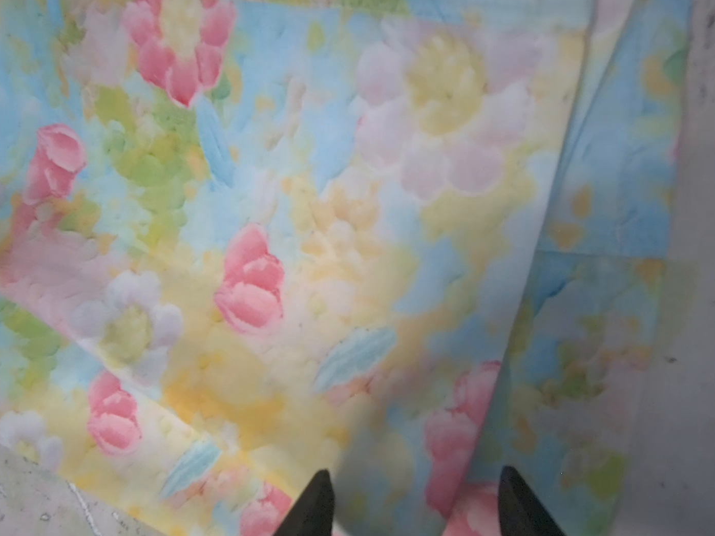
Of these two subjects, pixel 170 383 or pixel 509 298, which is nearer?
pixel 509 298

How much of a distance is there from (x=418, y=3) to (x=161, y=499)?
7.17 inches

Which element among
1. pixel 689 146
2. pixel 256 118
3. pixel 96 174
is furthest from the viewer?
pixel 96 174

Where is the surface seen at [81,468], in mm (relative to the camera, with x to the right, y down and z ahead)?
(-115, 80, 163)

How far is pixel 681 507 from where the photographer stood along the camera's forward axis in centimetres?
8.0

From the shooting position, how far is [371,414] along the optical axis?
0.10 m

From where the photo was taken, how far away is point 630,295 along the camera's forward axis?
0.09m

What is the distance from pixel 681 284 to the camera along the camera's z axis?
81 mm

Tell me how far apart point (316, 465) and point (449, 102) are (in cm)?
10.7

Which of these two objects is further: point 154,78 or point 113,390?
point 113,390

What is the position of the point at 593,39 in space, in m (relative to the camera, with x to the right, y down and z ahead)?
(0.063, -0.057, 0.086)

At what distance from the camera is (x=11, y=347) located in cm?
17.9

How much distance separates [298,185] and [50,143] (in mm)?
108

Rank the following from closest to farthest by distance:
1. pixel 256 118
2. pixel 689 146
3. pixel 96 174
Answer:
pixel 689 146, pixel 256 118, pixel 96 174

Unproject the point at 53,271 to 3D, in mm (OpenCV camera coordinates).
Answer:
(-112, 2, 150)

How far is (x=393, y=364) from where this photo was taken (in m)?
0.10

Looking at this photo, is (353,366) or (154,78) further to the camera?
(154,78)

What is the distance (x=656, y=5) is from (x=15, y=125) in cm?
22.2

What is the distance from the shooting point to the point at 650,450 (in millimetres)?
83

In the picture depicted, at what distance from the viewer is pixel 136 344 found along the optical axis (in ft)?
0.45

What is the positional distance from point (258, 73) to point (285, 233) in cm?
4.4

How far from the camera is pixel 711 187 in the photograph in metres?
0.08

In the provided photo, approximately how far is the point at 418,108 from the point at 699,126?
7.3cm
